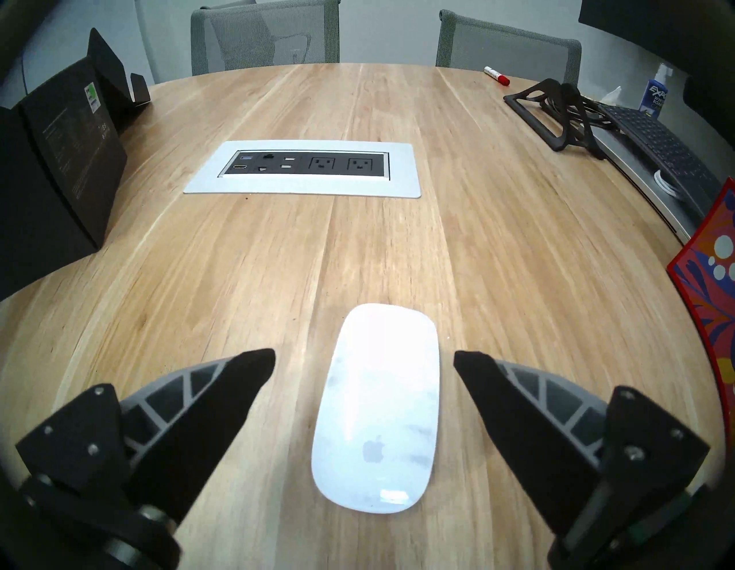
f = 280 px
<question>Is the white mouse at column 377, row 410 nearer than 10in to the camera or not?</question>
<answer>yep</answer>
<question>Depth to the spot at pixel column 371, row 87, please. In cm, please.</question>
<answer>approx. 51cm</answer>
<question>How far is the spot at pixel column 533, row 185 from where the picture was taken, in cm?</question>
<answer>approx. 29cm</answer>
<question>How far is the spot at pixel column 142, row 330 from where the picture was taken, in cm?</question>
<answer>approx. 17cm</answer>
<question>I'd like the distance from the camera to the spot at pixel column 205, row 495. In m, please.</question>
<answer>approx. 0.11m</answer>
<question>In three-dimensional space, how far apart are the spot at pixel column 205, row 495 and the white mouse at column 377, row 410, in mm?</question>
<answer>approx. 96mm</answer>
